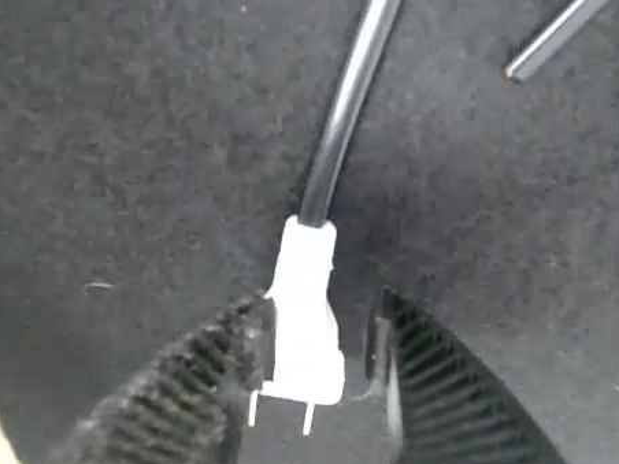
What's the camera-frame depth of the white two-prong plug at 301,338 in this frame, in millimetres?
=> That's 121 mm.
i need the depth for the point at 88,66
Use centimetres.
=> 9.9 cm or so.
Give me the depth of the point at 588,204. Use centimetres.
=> Roughly 11.5 cm from the viewpoint.
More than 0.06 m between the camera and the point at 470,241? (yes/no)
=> Yes
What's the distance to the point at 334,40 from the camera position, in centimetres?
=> I'd say 9.6 cm.
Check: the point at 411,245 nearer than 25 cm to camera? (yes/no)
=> Yes
